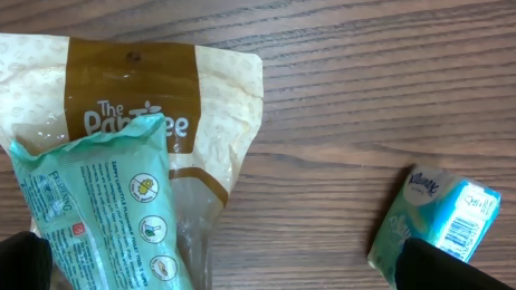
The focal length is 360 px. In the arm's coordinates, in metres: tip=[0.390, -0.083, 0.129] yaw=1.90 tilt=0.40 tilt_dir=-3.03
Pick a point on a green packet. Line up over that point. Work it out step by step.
Green packet: at (98, 195)
Where the gripper would land: (200, 174)
Error right in the picture ≈ -0.046 m
Error up in the picture ≈ -0.002 m
Picture right, in the arm's axes = (cos(yaw), sin(yaw)) = (cos(1.90), sin(1.90)) = (-0.323, 0.946)
Picture up, in the arm's axes = (-sin(yaw), cos(yaw)) = (-0.946, -0.323)
Move = error right · picture right + error up · picture up = -0.046 · (-0.323, 0.946) + (-0.002) · (-0.946, -0.323) = (0.017, -0.043) m
Target = tip + move = (0.390, -0.083) + (0.017, -0.043) = (0.407, -0.126) m
Length of the move = √(0.017² + (-0.043)²) = 0.046 m
Already lined up (within 0.02 m)? 0.046 ≥ 0.02, so no
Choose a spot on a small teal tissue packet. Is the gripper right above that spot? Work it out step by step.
Small teal tissue packet: at (443, 210)
Where the gripper would land: (200, 174)
Error right in the picture ≈ 0.131 m
Error up in the picture ≈ -0.016 m
Picture right, in the arm's axes = (cos(yaw), sin(yaw)) = (cos(1.90), sin(1.90)) = (-0.323, 0.946)
Picture up, in the arm's axes = (-sin(yaw), cos(yaw)) = (-0.946, -0.323)
Move = error right · picture right + error up · picture up = 0.131 · (-0.323, 0.946) + (-0.016) · (-0.946, -0.323) = (-0.027, 0.129) m
Target = tip + move = (0.390, -0.083) + (-0.027, 0.129) = (0.363, 0.046) m
Length of the move = √((-0.027)² + 0.129²) = 0.132 m
Lined up (within 0.02 m)? 0.132 ≥ 0.02, so no
